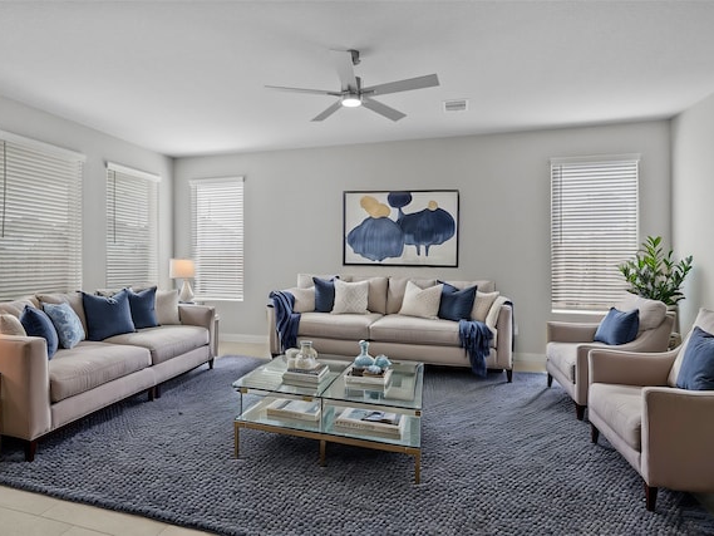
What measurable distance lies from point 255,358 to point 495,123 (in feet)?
12.6

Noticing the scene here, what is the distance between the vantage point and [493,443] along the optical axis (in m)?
2.82

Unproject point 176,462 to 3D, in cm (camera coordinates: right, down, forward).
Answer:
(-106, 114, 248)

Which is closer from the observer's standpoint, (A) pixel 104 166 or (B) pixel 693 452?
(B) pixel 693 452

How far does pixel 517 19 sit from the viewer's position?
2.68 metres

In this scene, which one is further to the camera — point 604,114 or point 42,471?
point 604,114

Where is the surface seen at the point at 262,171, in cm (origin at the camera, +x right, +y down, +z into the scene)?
(-132, -135, 593)

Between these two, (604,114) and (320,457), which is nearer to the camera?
(320,457)

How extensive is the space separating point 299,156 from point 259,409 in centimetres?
389

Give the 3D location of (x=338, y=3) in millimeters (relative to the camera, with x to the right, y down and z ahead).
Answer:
(-112, -1544, 2486)

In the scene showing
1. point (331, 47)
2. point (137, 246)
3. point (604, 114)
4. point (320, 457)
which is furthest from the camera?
point (137, 246)

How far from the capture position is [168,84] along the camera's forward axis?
3.60 m

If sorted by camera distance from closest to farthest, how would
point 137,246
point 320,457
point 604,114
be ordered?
point 320,457 → point 604,114 → point 137,246

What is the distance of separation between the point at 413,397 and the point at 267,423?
2.97 ft

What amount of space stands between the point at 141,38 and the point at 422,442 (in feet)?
10.8

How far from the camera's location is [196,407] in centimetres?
339

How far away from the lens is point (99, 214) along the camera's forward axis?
4.86 metres

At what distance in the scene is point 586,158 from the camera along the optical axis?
4873 mm

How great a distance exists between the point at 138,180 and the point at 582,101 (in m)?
5.22

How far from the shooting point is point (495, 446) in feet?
9.14

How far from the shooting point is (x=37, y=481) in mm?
2246

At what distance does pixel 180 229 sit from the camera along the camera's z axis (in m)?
6.26

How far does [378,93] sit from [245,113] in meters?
1.83
